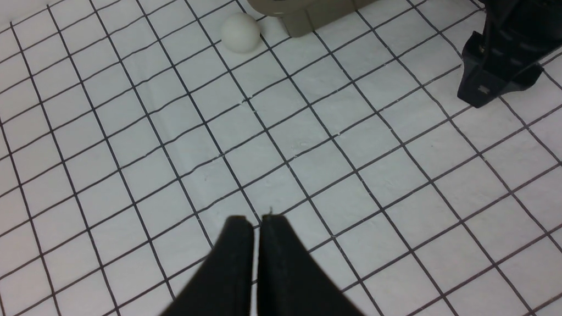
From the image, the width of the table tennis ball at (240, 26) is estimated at 39 mm.
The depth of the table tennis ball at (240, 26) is 492 mm.
